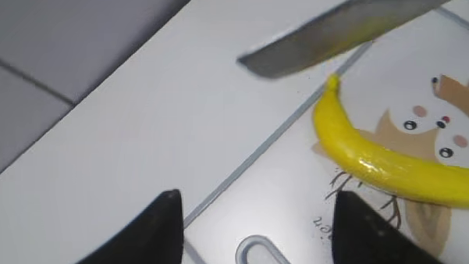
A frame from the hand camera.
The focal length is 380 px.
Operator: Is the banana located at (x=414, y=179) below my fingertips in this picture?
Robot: no
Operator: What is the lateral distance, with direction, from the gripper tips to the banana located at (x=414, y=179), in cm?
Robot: right: 13.0 centimetres
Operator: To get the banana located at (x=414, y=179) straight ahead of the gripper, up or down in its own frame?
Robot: down
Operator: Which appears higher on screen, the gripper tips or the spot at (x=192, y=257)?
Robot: the gripper tips
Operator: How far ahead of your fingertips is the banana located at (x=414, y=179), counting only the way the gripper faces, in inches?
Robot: 6.8 inches
